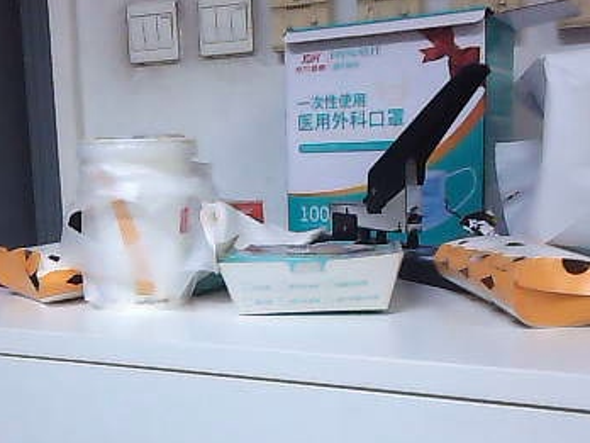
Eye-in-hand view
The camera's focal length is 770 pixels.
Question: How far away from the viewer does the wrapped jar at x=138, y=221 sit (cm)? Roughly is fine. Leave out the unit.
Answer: 55

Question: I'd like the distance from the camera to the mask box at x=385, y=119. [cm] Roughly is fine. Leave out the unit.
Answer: 91

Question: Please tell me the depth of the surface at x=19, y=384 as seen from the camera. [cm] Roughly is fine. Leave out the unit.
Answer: 52

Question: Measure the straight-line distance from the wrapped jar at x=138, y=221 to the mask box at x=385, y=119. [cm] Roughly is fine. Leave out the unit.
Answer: 44

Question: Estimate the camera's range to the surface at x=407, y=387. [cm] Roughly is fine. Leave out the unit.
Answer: 42

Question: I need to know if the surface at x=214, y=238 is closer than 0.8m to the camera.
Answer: yes

